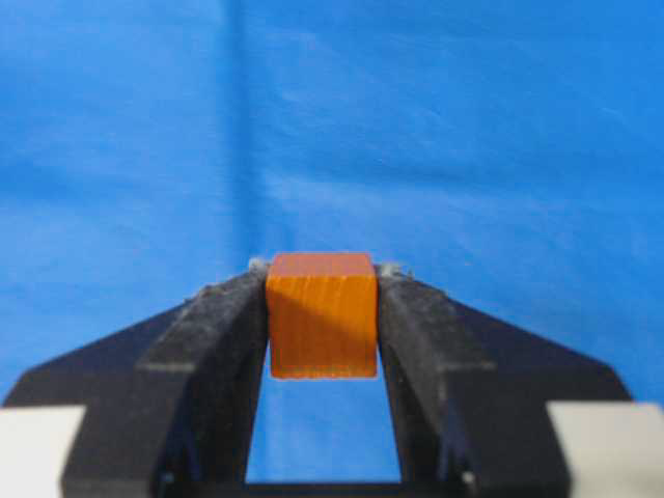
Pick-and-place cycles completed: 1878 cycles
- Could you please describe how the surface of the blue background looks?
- The blue surface is smooth and slightly shiny, with faint creases running across it.
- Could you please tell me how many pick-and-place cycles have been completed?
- 1878 pick-and-place cycles have been completed.
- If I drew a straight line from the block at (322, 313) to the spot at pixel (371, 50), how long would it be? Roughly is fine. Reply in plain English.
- The Euclidean distance from the block at (322, 313) to the spot at pixel (371, 50) measures 218 mm.
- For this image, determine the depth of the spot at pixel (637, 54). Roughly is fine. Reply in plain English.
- The scene depth at the spot at pixel (637, 54) is 332 mm.
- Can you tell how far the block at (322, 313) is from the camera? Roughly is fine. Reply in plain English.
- In camera coordinates, the block at (322, 313) has a depth of 148 mm.
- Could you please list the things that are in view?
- An orange block, a dark gripper with two fingers, and a blue sheet-like surface are in view.
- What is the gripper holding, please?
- An orange block
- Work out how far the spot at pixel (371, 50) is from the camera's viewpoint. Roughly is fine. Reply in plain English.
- The distance from the camera to the spot at pixel (371, 50) is 332 mm.
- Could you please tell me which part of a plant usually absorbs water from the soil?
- The roots
